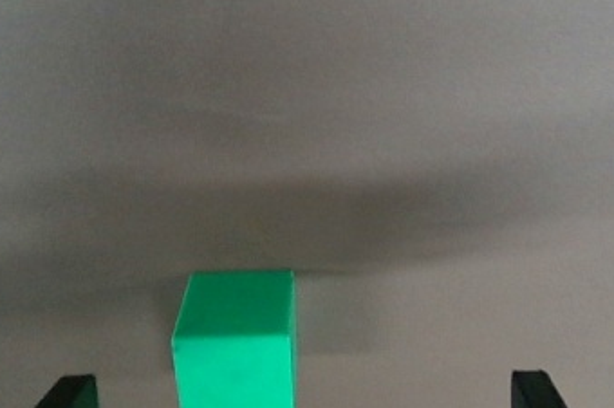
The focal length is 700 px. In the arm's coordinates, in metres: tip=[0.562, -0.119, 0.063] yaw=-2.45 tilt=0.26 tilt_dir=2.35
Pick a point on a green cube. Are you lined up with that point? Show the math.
Green cube: pixel (233, 338)
Where the gripper would land: (312, 232)
Gap right in the picture ≈ -0.023 m
Gap up in the picture ≈ -0.016 m
Picture right, in the arm's axes = (cos(yaw), sin(yaw)) = (cos(-2.45), sin(-2.45)) = (-0.770, -0.638)
Picture up, in the arm's axes = (-sin(yaw), cos(yaw)) = (0.638, -0.770)
Move = gap right × picture right + gap up × picture up = -0.023 × (-0.770, -0.638) + (-0.016) × (0.638, -0.770) = (0.008, 0.027) m
New position = tip + move = (0.562, -0.119) + (0.008, 0.027) = (0.570, -0.092) m
Distance to move = √(0.008² + 0.027²) = 0.028 m
Lined up (within 0.02 m)? 0.028 ≥ 0.02, so no
